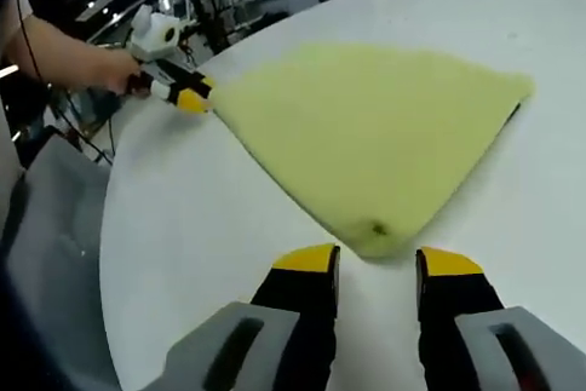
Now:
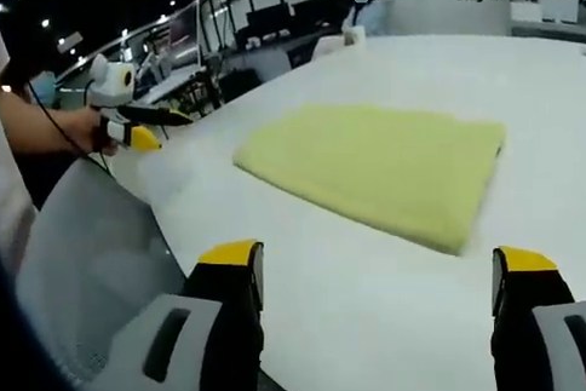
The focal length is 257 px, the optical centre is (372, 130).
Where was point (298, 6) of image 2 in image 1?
out of view
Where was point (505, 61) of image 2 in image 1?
[542, 14]
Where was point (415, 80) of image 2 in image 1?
[404, 29]
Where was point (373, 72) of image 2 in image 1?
[364, 17]
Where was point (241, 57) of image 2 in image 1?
[272, 0]
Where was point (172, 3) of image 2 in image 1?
out of view
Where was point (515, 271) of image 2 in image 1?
on the gripper
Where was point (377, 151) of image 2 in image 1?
[272, 144]
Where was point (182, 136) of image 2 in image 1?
hidden
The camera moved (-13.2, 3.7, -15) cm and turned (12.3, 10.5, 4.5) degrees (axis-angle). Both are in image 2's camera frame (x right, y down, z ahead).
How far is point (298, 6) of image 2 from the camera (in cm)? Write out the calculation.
In image 1: out of view, so can't triangulate
Depth ≈ 354.8 cm
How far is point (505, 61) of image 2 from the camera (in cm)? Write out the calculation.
In image 1: (542, 14)
Lens distortion: too large to triangulate
Depth ≈ 62.5 cm
